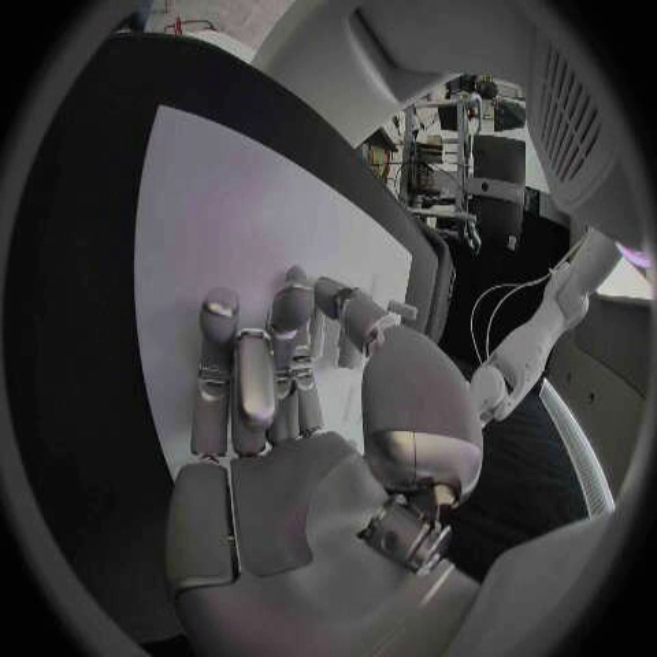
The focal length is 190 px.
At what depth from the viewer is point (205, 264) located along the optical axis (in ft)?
0.284

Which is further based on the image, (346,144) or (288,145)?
(346,144)

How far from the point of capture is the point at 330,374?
0.659ft

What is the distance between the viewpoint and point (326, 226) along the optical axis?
0.146 m

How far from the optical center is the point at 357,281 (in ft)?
0.648

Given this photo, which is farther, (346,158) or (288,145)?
(346,158)

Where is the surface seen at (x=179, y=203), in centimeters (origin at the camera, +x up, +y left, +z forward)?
(5.0, 7.2, 6.8)

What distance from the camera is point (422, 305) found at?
0.505 metres

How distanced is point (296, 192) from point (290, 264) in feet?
0.141

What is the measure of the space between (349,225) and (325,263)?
4.4cm

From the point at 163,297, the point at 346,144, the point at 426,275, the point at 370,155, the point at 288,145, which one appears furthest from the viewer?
the point at 370,155

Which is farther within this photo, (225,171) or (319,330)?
(319,330)

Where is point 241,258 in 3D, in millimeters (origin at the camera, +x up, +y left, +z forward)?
(34, 49, 101)

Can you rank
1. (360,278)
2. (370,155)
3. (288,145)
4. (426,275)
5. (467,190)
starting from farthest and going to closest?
(370,155) → (467,190) → (426,275) → (360,278) → (288,145)

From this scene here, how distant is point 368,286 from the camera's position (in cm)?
21.7

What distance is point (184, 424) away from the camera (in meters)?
0.092

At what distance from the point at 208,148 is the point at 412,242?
0.347m

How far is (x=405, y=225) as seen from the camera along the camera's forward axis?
27.6 centimetres

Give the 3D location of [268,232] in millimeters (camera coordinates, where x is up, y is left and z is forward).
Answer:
(50, 35, 110)

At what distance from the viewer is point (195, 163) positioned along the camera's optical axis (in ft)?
0.220

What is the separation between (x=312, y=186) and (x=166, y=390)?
0.490 ft
